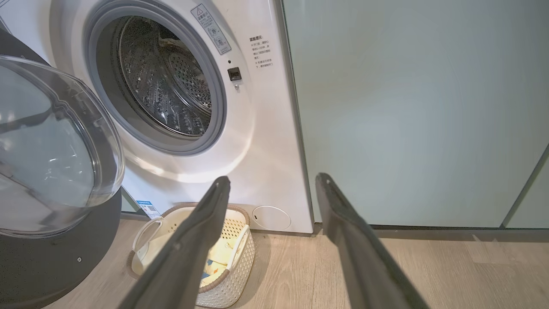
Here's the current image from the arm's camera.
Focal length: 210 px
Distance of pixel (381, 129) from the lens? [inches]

14.5 in

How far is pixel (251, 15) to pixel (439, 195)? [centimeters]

49.4 cm

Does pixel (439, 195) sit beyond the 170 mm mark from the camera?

yes

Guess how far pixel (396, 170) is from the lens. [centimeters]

41.1 cm

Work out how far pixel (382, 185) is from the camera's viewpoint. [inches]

17.3 in

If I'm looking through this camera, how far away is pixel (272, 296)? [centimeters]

50.2 cm

